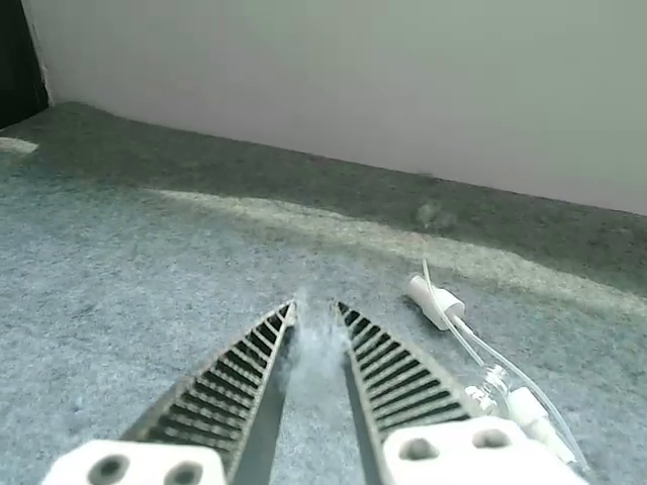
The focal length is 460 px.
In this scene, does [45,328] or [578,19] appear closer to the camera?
[45,328]

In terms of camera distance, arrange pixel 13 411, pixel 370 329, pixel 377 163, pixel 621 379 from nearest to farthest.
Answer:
pixel 370 329
pixel 13 411
pixel 621 379
pixel 377 163

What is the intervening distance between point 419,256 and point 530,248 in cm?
9.7

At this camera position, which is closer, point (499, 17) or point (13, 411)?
point (13, 411)

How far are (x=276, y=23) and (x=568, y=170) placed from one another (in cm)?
30.3

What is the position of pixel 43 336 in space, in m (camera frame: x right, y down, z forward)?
(-0.167, 0.058, 0.274)

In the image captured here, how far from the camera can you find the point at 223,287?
1.047 feet

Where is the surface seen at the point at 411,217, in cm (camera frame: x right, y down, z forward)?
(7.9, -2.0, 40.6)

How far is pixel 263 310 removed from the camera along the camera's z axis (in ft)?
0.996

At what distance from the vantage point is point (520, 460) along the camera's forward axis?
0.072 m

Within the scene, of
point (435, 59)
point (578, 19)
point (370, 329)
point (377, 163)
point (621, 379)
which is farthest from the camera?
point (377, 163)

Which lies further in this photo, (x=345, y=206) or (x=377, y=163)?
(x=377, y=163)

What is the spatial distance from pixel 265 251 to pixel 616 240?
0.300 metres

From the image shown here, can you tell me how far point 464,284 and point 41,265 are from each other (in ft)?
1.000

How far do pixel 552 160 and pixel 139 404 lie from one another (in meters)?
0.393

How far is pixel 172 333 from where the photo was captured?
283 mm

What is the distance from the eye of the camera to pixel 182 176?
17.27 inches

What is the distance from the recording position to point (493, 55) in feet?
1.276

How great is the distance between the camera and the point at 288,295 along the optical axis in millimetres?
316

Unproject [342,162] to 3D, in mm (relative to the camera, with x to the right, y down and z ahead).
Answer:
(20, -83, 483)

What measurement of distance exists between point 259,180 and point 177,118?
14.8cm

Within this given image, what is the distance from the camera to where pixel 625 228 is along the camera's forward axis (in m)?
0.410

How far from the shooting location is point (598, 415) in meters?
0.255
